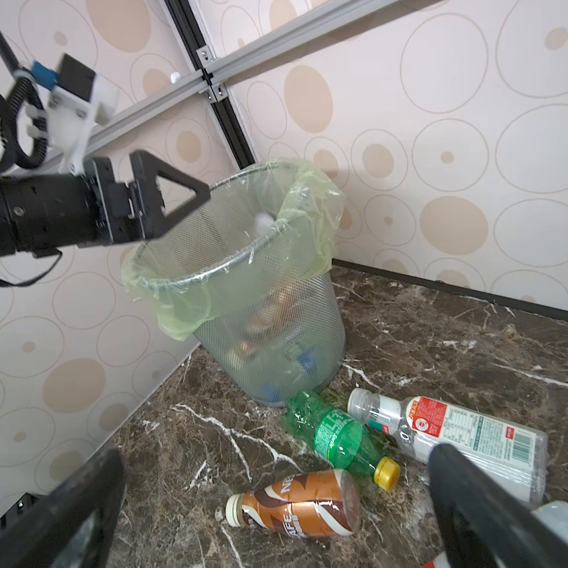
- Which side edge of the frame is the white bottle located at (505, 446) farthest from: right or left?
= left
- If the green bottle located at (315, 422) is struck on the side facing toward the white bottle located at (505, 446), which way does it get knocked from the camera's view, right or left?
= left
